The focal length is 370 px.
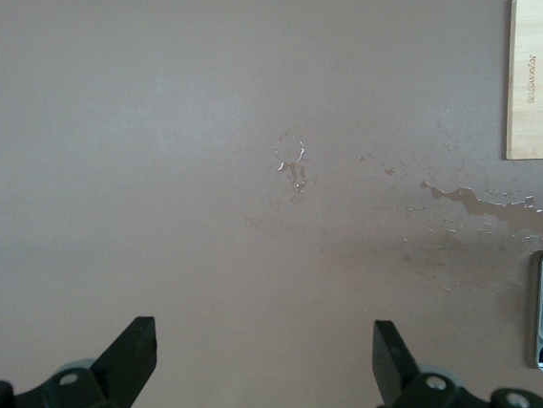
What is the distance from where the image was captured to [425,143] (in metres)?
0.57

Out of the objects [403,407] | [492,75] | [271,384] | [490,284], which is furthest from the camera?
[271,384]

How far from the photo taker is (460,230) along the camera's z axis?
58.2 cm

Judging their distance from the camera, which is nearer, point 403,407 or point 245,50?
point 403,407

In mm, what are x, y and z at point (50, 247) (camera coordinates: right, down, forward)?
(-377, 75, 644)

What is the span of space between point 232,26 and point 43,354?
64.8 centimetres

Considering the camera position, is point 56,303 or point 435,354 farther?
point 56,303

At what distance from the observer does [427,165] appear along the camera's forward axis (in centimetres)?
57.4

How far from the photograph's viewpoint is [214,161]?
0.60 m

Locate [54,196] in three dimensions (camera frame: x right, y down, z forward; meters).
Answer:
(-0.362, -0.013, 0.631)

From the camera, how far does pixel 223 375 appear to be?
64.9cm

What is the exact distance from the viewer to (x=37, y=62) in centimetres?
60.4

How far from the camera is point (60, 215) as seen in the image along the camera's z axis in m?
0.64

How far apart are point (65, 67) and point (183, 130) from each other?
0.703ft

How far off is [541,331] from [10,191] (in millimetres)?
899

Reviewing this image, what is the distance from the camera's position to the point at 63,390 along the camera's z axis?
102 millimetres

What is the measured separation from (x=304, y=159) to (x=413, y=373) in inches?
19.43

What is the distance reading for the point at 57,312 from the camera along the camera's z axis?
659 mm

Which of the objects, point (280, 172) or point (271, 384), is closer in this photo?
point (280, 172)

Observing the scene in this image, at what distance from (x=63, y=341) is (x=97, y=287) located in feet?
0.40

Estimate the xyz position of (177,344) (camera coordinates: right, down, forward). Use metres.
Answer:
(-0.163, 0.243, 0.649)

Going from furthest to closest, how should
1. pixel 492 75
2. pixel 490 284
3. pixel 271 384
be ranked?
pixel 271 384 > pixel 490 284 > pixel 492 75

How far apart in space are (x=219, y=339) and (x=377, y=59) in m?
0.53
